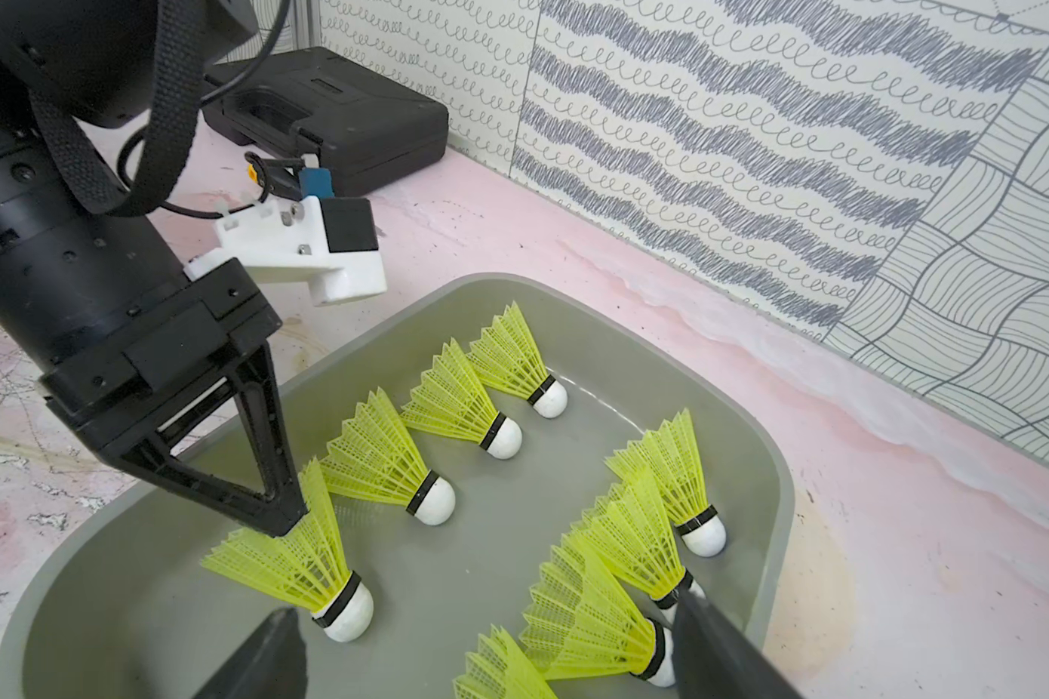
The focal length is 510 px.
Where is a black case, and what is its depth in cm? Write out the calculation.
Location: (313, 104)
Opposite edges: (249, 79), (423, 166)
Span in pixels = sqrt((423 - 249)^2 + (166 - 79)^2) = 195 px
Real span: about 21.0 cm
Distance = focal length * real span / span in pixels = 510 * 21.0 / 195 = 54.9 cm
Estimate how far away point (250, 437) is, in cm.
21.4
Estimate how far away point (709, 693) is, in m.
0.08
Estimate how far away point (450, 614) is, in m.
0.27
